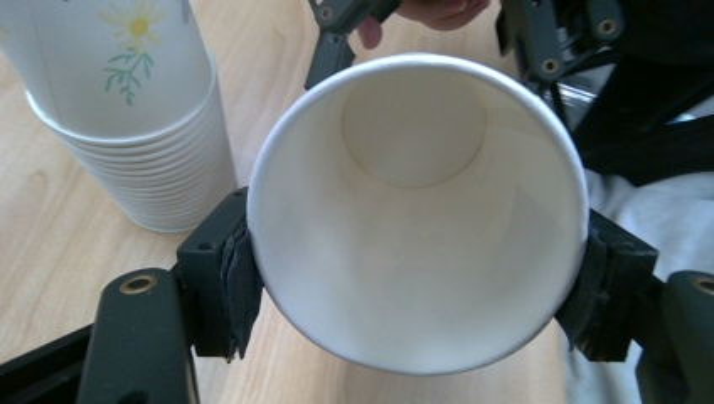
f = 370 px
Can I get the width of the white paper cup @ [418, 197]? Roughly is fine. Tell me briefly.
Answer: Probably around 7 centimetres.
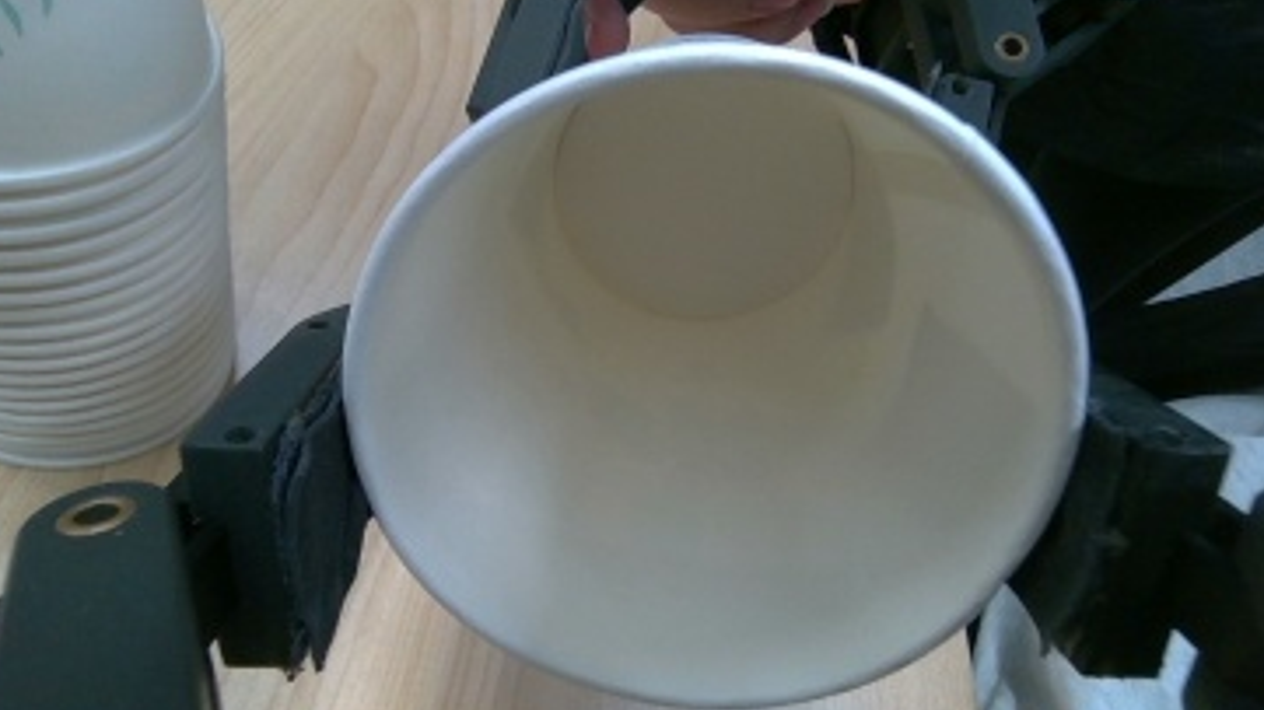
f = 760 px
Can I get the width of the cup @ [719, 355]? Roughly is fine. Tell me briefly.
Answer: Probably around 7 centimetres.
